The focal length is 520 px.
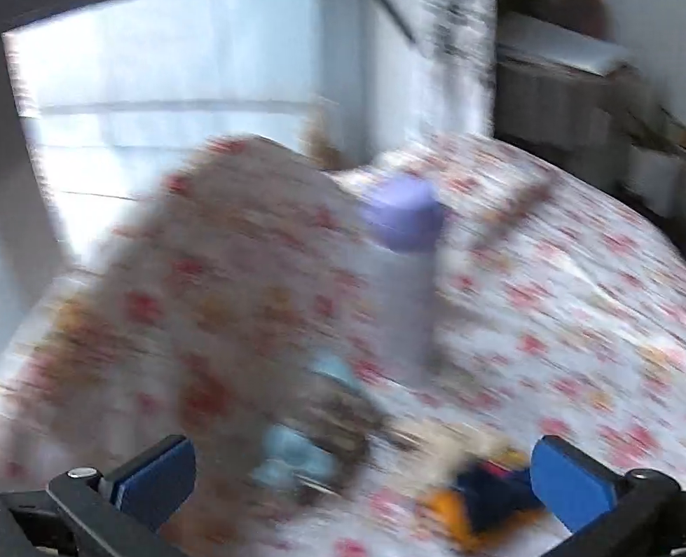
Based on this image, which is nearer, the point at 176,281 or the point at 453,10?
the point at 176,281

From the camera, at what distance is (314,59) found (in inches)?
52.38

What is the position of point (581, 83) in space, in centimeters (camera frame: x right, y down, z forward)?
(41.0, -35.0, 80.6)

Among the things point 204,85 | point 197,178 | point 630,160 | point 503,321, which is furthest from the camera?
point 204,85

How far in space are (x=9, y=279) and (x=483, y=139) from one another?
725 mm

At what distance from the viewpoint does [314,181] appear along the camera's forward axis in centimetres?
56.2

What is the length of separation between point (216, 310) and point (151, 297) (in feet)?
0.188

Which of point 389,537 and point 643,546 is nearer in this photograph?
point 643,546

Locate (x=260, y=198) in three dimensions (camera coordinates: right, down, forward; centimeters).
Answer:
(-7.4, -7.2, 46.2)

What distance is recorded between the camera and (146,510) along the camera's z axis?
0.334 feet

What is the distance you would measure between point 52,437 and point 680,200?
1314 mm

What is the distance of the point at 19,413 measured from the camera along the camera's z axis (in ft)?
0.748

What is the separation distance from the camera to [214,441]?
344 mm

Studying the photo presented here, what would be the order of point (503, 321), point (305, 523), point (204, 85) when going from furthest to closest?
point (204, 85) > point (503, 321) > point (305, 523)

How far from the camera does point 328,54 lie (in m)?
1.313

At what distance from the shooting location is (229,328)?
0.375 metres

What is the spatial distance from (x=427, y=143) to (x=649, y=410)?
537 mm

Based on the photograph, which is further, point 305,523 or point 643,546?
point 305,523

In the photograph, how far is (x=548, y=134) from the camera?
2.895 ft

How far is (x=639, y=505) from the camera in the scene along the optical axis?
7.6 centimetres

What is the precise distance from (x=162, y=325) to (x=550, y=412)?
330 mm

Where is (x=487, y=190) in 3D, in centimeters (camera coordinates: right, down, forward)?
(19.6, -12.3, 69.3)

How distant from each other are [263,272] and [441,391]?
7.51 inches
